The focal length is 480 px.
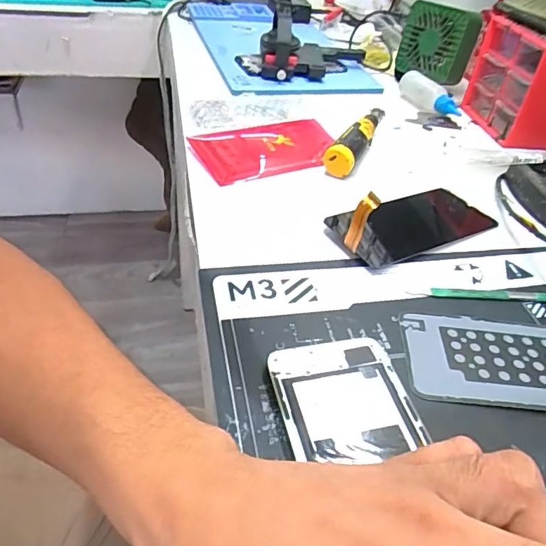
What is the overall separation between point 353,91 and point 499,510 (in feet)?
1.959

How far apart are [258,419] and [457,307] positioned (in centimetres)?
17.3

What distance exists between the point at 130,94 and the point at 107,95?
0.065 meters

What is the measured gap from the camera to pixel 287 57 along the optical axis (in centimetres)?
63.1

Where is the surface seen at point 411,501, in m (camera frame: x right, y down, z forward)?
(0.046, 0.076, 0.162)

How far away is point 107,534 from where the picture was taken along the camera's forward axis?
0.428 metres

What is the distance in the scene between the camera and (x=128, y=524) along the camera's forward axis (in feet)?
0.614

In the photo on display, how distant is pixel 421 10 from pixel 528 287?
1.540 feet

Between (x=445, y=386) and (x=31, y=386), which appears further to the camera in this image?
(x=445, y=386)

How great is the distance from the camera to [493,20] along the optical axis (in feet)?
1.910

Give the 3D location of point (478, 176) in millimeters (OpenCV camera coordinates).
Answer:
(223, -104, 512)

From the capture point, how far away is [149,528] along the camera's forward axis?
181 millimetres

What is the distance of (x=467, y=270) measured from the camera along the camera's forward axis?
38.2cm

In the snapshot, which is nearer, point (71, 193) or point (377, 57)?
point (377, 57)

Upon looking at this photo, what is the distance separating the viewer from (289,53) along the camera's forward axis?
630 millimetres

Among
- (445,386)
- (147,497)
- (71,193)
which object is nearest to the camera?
(147,497)

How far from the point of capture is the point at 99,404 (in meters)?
0.211

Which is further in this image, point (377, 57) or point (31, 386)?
point (377, 57)

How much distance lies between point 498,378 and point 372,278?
0.364ft

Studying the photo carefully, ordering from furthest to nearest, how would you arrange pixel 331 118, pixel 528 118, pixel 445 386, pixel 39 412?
pixel 331 118 → pixel 528 118 → pixel 445 386 → pixel 39 412

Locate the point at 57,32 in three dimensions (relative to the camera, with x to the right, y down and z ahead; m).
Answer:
(-0.372, -0.415, 0.819)

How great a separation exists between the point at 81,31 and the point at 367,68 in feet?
1.637

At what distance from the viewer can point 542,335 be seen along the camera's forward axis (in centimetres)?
33.4
